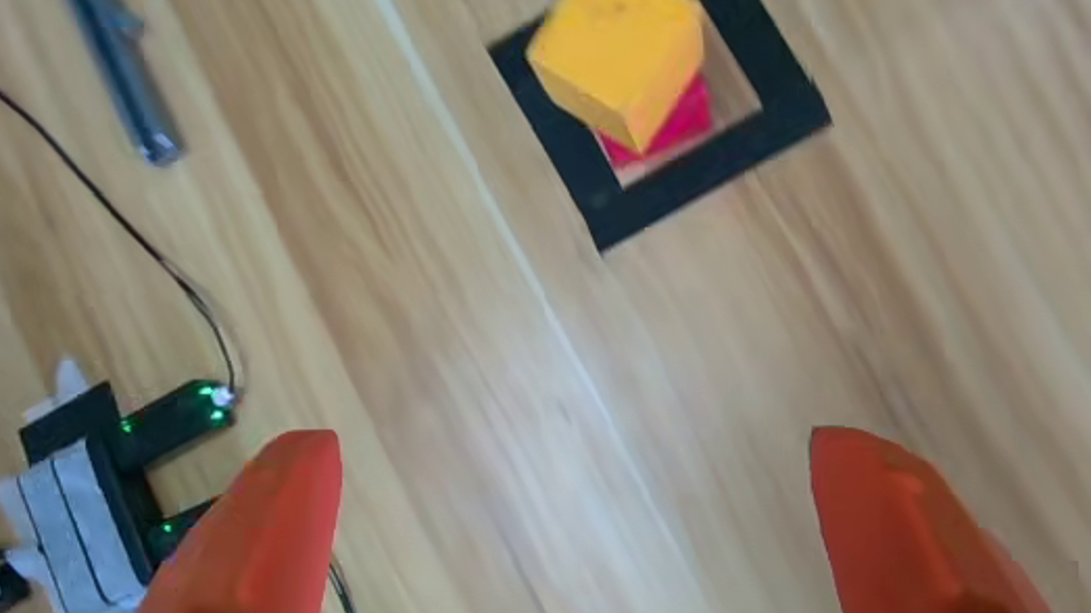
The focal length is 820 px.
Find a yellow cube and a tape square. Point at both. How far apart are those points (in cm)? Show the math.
Yellow cube: pixel (618, 40), depth ≈ 25.0 cm
Tape square: pixel (754, 51), depth ≈ 31.9 cm
Offset in the image plane ≈ 6.5 cm
Depth offset = 31.9 − 25.0 = 6.9 cm
Straight-line distance = √(offset in the image plane² + depth offset²) = √(6.5² + 6.9²) = 9.5 cm
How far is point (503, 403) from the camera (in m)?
0.34
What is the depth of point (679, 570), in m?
0.32
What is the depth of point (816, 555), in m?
0.31
